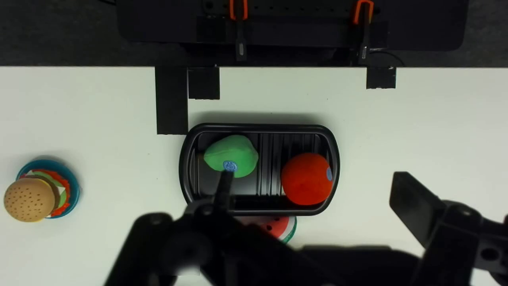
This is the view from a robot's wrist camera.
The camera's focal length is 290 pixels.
depth to the orange plush toy at (306, 177) ... 423 mm
the orange plush toy at (306, 177) measured width ... 77 mm
viewer distance to the black tray ... 484 mm
3D dist the green plush toy at (231, 153) to the orange plush toy at (306, 177) ... 113 mm
the green plush toy at (231, 153) camera distance ... 426 mm
the green plush toy at (231, 153) span across ... 72 mm
